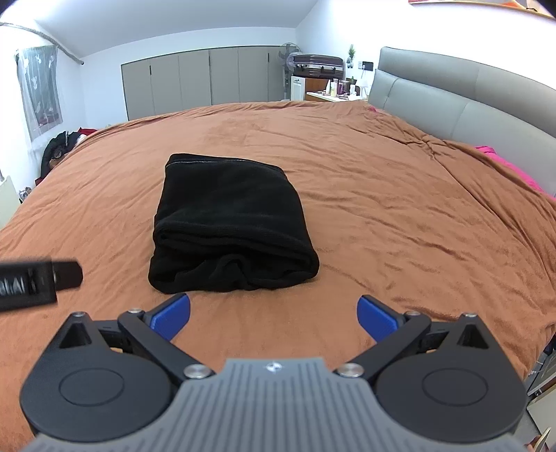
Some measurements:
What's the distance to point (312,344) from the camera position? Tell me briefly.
Point (312,344) appears at a camera distance of 26.0 cm.
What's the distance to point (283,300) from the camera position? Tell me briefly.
Point (283,300) appears at a camera distance of 30.8 cm.
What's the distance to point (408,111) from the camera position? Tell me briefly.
Point (408,111) appears at a camera distance of 126.5 cm.
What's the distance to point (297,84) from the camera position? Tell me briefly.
Point (297,84) appears at a camera distance of 230.4 cm.
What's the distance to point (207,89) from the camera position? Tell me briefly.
Point (207,89) appears at a camera distance of 293.3 cm.
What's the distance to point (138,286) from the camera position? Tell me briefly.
Point (138,286) appears at a camera distance of 27.9 cm.
